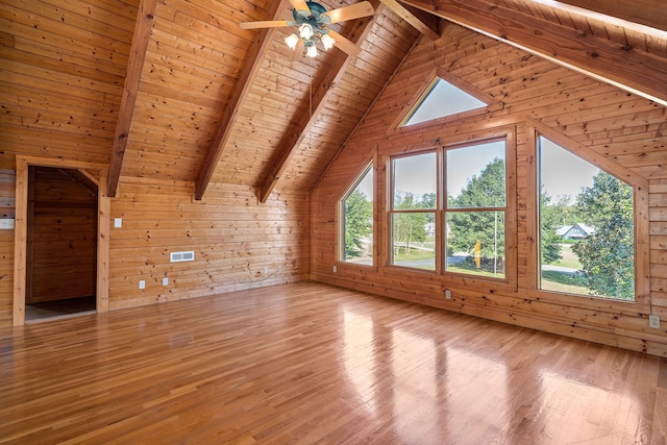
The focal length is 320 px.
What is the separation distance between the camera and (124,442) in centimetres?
190

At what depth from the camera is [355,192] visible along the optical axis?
647cm

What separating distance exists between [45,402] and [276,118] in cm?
435

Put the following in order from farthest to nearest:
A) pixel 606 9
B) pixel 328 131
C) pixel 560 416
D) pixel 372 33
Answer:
pixel 328 131 → pixel 372 33 → pixel 560 416 → pixel 606 9

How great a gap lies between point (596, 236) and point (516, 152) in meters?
1.33

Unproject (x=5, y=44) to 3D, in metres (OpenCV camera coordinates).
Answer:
(-3.23, -1.75, 3.12)

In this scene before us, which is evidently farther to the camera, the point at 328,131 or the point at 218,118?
the point at 328,131

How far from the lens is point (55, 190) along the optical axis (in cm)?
568

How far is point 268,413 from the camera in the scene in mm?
2203

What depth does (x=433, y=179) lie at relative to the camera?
16.7 ft

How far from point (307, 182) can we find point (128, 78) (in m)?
4.01

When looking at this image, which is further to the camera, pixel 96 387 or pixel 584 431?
pixel 96 387

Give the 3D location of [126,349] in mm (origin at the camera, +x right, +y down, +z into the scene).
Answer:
(-2161, 1328, 3314)

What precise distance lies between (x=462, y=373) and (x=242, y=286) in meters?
4.53

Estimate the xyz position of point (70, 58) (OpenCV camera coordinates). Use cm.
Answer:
(-284, -176, 342)

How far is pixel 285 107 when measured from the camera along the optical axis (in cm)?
512

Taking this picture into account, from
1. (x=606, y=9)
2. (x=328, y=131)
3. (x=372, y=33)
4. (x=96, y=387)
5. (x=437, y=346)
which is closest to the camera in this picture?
(x=606, y=9)

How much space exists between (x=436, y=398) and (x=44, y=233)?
6.72 meters

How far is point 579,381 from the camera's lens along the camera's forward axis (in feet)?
8.68

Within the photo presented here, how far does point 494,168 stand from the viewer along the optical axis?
4.41m

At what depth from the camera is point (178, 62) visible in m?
3.87

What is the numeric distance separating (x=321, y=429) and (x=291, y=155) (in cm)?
451

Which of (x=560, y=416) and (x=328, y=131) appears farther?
(x=328, y=131)
